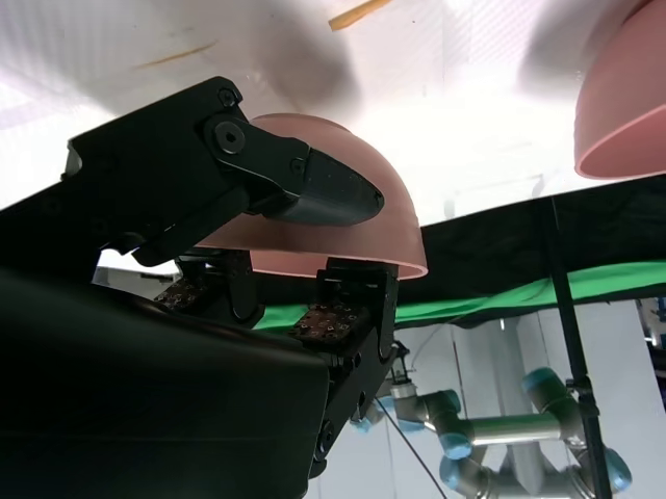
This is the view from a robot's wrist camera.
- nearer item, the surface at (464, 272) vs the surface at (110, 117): The surface at (110, 117)
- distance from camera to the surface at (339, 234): 131 millimeters
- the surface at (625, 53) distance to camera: 164 millimeters
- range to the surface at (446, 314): 867 millimeters
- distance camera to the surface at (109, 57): 166 millimeters
